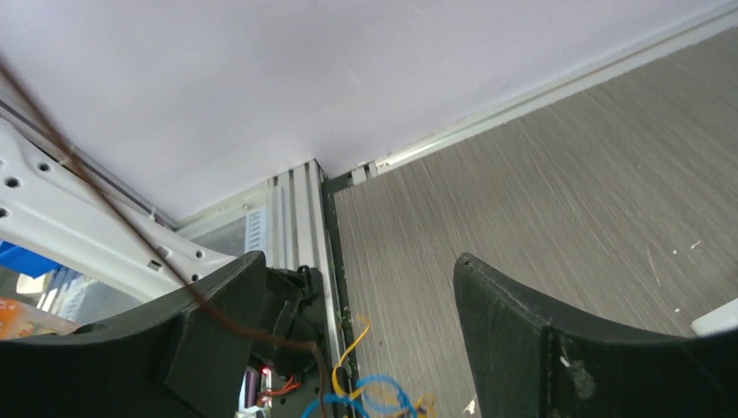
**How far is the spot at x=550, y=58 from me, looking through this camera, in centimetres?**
55.6 centimetres

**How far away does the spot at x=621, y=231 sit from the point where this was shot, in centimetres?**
36.3 centimetres

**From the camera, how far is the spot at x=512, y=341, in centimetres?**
8.9 centimetres

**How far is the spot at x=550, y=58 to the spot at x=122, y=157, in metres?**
0.657 metres

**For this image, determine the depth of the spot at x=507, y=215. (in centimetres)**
42.4 centimetres

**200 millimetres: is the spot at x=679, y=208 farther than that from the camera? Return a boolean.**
True

